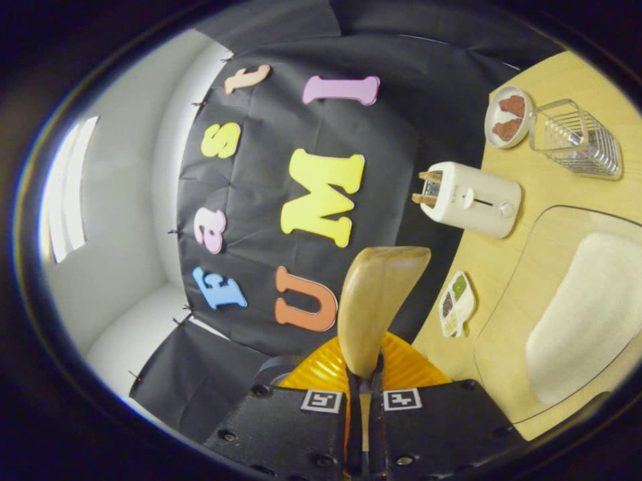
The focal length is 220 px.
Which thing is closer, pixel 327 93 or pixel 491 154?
pixel 491 154

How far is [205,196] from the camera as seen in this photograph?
94.5cm

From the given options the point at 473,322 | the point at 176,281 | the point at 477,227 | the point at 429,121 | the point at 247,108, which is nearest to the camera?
the point at 477,227

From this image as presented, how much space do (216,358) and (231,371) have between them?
0.128 m

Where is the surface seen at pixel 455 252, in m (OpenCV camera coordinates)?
(0.446, 0.043, 0.622)

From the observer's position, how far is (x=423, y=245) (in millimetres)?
655

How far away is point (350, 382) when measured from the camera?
0.074 meters

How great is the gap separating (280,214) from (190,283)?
2.597 feet

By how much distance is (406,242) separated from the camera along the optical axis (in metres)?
0.672

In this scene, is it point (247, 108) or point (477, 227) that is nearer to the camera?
point (477, 227)

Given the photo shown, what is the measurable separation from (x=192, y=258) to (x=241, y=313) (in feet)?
1.415

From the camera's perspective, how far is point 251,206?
0.868m

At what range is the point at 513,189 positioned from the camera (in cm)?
25.3

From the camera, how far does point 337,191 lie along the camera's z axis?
2.418 ft

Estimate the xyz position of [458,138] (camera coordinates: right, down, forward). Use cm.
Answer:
(45.4, -41.4, 55.7)

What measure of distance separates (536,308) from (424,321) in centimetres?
55.7

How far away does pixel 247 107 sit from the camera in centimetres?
78.7
